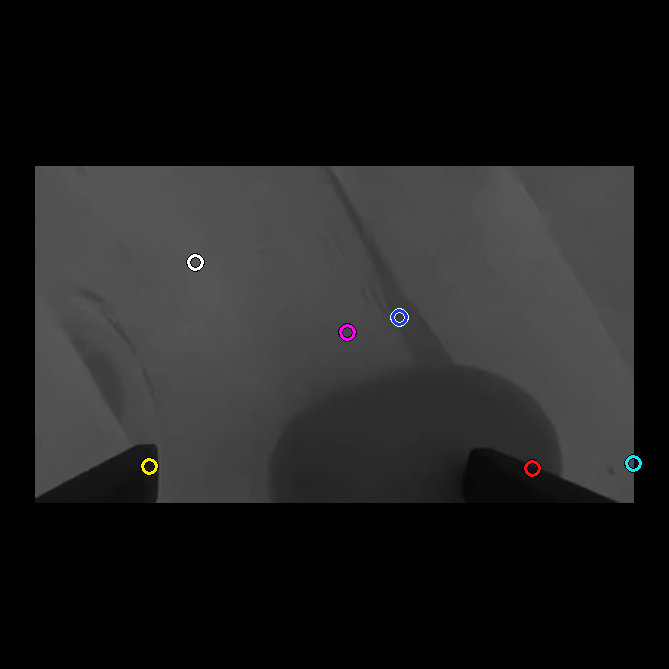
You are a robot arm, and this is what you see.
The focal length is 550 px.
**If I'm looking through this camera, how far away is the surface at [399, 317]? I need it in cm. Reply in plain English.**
The range from the camera to the surface at [399, 317] is 16.2 cm.

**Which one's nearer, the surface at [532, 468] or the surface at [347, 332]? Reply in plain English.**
Between the surface at [532, 468] and the surface at [347, 332], the one that comes first in depth is the surface at [532, 468].

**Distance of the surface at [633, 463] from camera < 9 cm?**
no

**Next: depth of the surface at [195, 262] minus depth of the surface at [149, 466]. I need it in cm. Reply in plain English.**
From the camera, the surface at [195, 262] is more distant than the surface at [149, 466] by 6.2 cm.

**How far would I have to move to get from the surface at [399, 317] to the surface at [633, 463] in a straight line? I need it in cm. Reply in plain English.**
The surface at [633, 463] lies at a distance from the surface at [399, 317] of about 8.1 cm.

